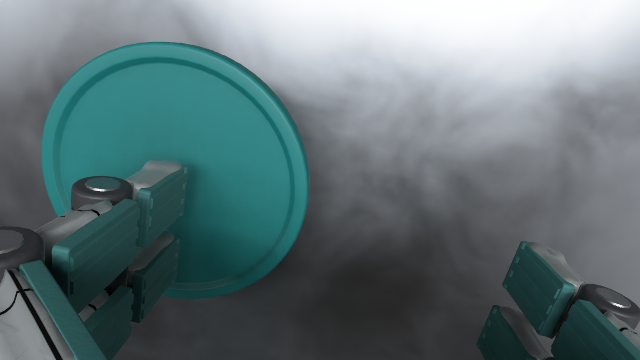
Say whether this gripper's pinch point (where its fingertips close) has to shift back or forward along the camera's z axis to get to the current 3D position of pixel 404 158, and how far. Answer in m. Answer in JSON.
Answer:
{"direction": "forward", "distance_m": 0.033}

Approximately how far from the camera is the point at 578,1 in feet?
0.508

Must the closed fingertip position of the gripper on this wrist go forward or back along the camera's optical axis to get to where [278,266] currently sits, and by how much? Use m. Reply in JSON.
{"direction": "forward", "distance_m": 0.054}

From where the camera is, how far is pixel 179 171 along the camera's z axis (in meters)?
0.131

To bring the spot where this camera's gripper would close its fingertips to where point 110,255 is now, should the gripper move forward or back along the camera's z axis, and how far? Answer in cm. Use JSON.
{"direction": "back", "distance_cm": 5.1}

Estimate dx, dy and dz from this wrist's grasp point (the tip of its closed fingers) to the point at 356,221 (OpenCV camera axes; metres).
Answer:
(0.010, -0.010, 0.044)

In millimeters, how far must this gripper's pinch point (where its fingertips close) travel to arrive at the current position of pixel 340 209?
45

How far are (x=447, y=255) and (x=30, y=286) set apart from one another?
0.170m

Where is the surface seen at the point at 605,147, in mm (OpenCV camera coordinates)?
(126, -14, 173)

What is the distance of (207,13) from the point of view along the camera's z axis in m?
0.164

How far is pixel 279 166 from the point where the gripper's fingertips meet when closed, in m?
0.042

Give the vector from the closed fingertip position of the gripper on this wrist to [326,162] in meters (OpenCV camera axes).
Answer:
(-0.005, -0.038, 0.035)

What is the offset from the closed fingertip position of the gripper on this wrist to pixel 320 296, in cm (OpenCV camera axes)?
(-0.8, 3.1, 5.9)

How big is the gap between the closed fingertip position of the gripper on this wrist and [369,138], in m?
0.059

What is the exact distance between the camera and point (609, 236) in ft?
0.610

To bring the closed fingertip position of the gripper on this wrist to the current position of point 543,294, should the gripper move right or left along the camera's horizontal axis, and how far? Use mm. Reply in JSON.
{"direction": "right", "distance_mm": 62}

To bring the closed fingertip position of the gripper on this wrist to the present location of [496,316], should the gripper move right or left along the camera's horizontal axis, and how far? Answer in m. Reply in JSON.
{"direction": "right", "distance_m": 0.057}

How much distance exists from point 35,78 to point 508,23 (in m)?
0.206

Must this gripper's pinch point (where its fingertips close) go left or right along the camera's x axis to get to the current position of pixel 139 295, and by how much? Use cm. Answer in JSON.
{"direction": "left", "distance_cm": 6.5}
